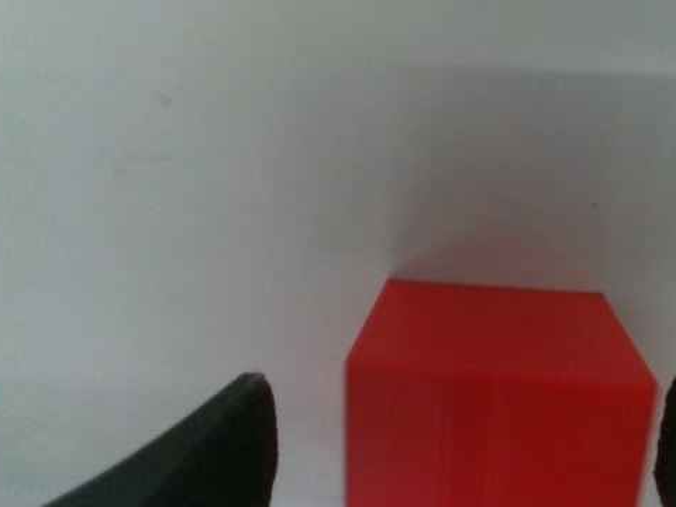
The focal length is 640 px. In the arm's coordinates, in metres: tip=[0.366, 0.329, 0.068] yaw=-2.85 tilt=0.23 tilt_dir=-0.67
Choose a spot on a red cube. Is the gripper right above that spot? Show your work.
Red cube: at (495, 390)
Where the gripper would land: (466, 423)
Error right in the image ≈ 0.005 m
Error up in the image ≈ 0.008 m
Image right, in the arm's axes = (cos(yaw), sin(yaw)) = (cos(-2.85), sin(-2.85)) = (-0.958, -0.287)
Image up, in the arm's axes = (-sin(yaw), cos(yaw)) = (0.287, -0.958)
Move = error right * image right + error up * image up = 0.005 * (-0.958, -0.287) + 0.008 * (0.287, -0.958) = (-0.002, -0.009) m
Target = tip + move = (0.366, 0.329) + (-0.002, -0.009) = (0.364, 0.320) m
Distance to move = sqrt((-0.002)^2 + (-0.009)^2) = 0.009 m
Lined up (within 0.02 m)? 0.009 < 0.02, so yes
